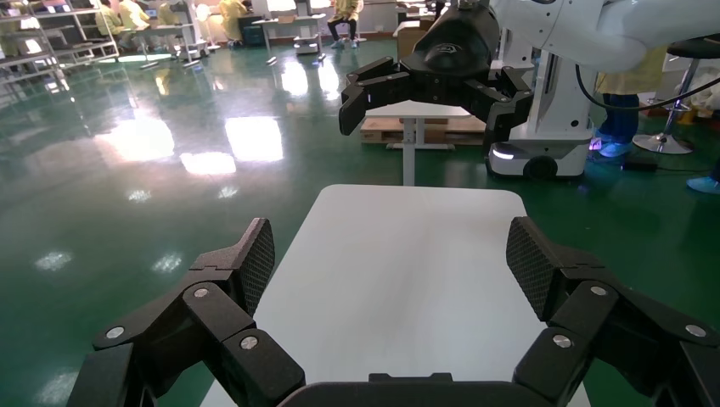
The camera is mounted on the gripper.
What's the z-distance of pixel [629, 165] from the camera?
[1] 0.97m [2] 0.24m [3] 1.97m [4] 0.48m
[3] 1.97m

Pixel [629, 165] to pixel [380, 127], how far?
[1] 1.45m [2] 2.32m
[1] 1.45m

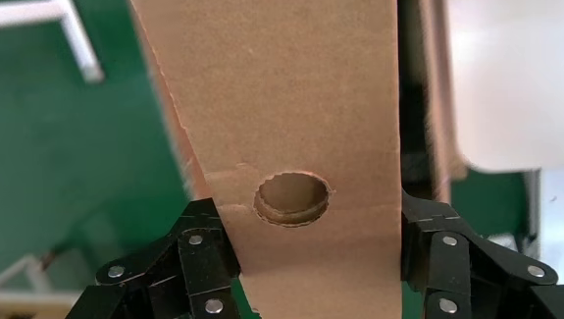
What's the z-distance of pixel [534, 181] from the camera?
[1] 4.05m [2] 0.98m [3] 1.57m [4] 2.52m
[2] 0.98m

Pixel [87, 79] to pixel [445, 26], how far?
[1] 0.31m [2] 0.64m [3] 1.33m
[3] 1.33m

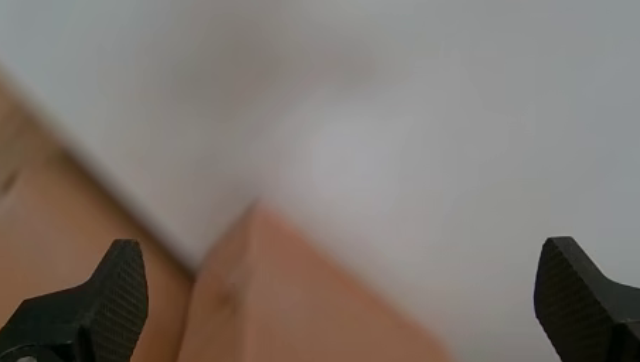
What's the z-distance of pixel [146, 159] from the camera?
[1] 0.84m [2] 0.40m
[2] 0.40m

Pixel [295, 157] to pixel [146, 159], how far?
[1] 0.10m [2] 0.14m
[1] 0.10m

